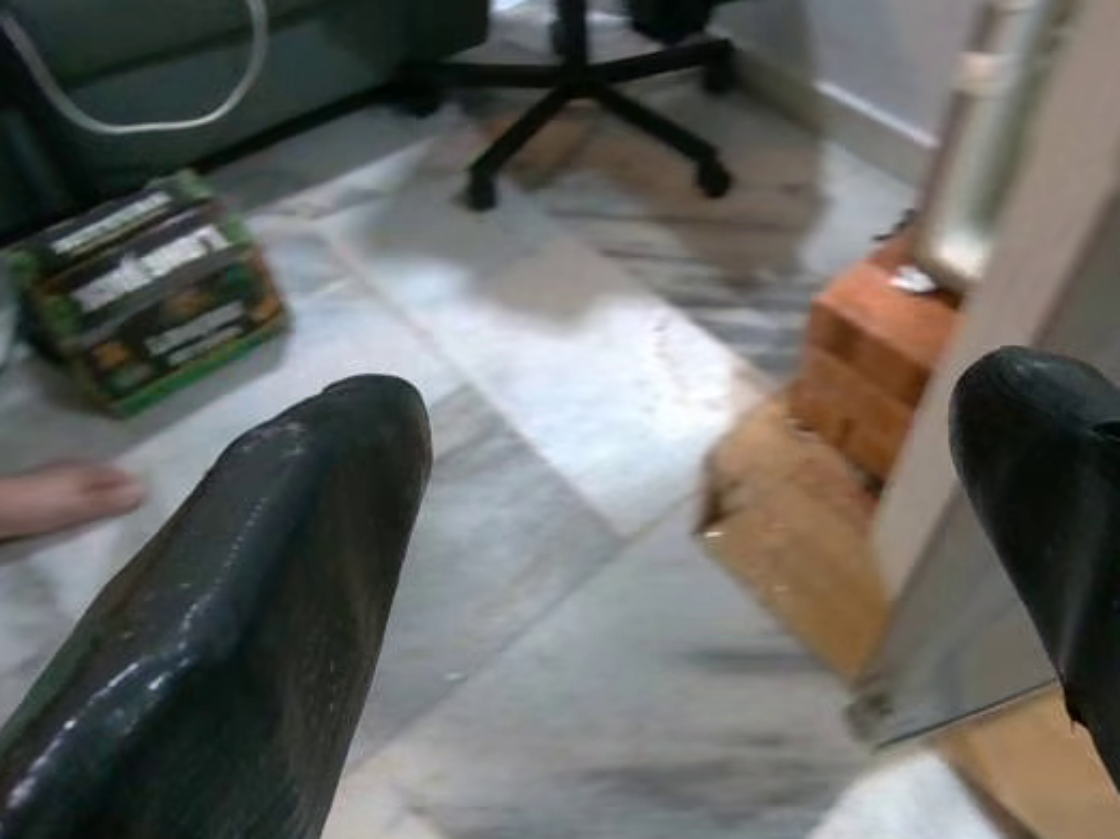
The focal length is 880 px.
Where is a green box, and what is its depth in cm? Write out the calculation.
Pixel: (146, 286)
Edges: (103, 206), (188, 384)
Size in the image = sqrt((188 - 103)^2 + (384 - 206)^2) = 197 px
True size: about 23.0 cm
Depth = focal length * true size / size in the image = 880 * 23.0 / 197 = 102.7 cm
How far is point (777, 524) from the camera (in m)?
0.934
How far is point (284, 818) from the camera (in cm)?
6.7
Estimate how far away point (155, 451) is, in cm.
99.5
